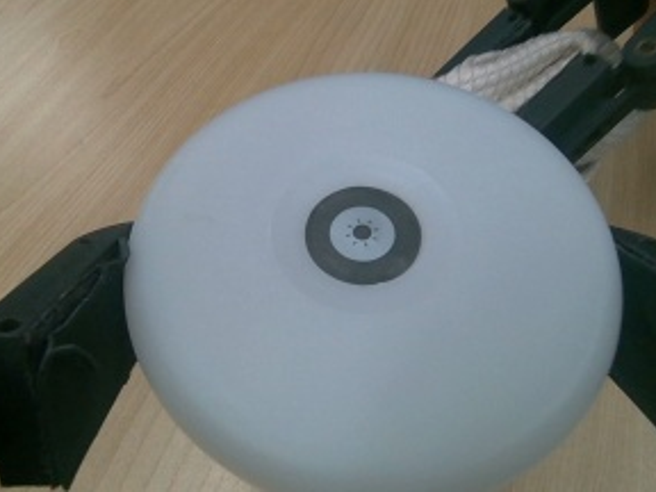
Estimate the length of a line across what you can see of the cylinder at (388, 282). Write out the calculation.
Actual size: about 7.5 cm
Edges: (126, 282), (618, 282)
Size in the image = 618 - 126 = 492 px
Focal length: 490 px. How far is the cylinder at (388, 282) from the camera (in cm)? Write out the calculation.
Distance from the camera = focal length * actual size / size in the image = 490 * 7.5 / 492 = 7.5 cm
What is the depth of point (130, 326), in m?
0.078
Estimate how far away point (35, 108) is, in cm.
28.1
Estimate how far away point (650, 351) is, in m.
0.072
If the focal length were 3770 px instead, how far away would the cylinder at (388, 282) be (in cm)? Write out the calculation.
Distance from the camera = focal length * actual size / size in the image = 3770 * 7.5 / 492 = 57.5 cm
